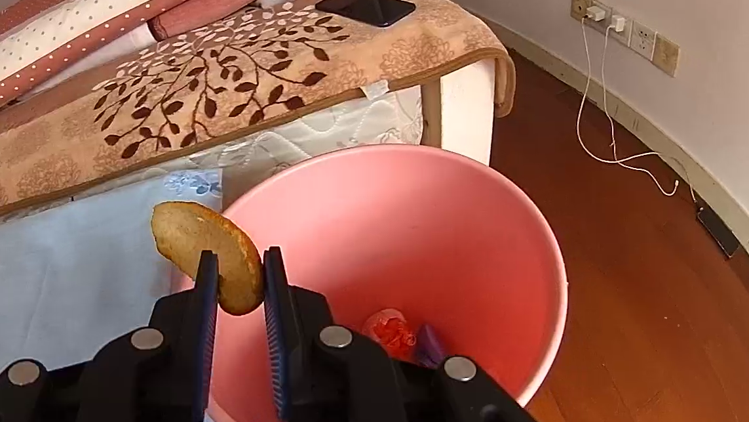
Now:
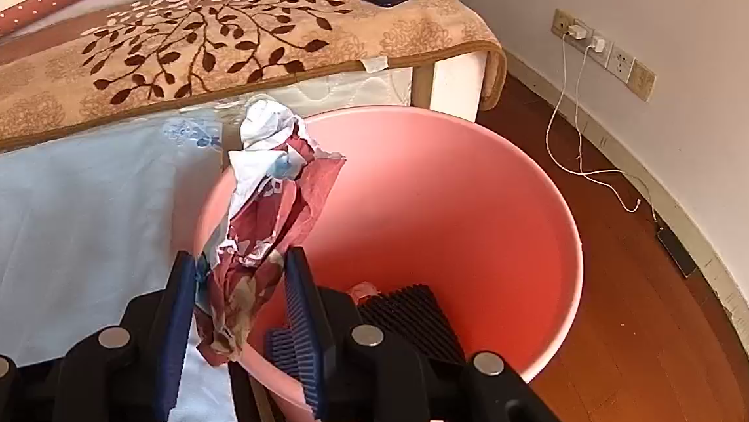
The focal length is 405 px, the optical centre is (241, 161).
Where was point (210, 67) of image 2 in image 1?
[211, 113]
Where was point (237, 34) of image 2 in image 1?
[236, 76]
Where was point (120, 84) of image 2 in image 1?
[129, 139]
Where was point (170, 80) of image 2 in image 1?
[175, 130]
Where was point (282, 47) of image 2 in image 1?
[280, 85]
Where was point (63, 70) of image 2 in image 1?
[77, 128]
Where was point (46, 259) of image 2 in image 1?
[62, 316]
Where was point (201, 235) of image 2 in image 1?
hidden
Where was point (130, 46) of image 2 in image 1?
[137, 98]
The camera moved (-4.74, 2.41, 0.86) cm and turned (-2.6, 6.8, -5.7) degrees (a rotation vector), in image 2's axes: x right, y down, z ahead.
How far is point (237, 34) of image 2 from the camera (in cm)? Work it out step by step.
Match in image 1: (236, 76)
Lens distortion: small
Without the rotation = (236, 76) rotated by (2.6, -6.8, 5.7) degrees = (197, 53)
Parallax in x = 197 - 237 = -40 px
Pixels from centre = 197 - 241 = -44 px
Depth = (focal length * move right - pixels from centre * move ahead) / parallax = (405 * (-4.74) - (-44) * 0.86) / (-40) = (-1919.7 - (-37.84)) / (-40) = -1881.86 / (-40) = 47.0 cm
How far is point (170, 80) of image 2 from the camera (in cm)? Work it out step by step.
Match in image 1: (175, 130)
Lens distortion: small
Without the rotation = (175, 130) rotated by (2.6, -6.8, 5.7) degrees = (129, 101)
Parallax in x = 129 - 170 = -41 px
Pixels from centre = 129 - 241 = -112 px
Depth = (focal length * move right - pixels from centre * move ahead) / parallax = (405 * (-4.74) - (-112) * 0.86) / (-41) = (-1919.7 - (-96.32)) / (-41) = -1823.38 / (-41) = 44.5 cm
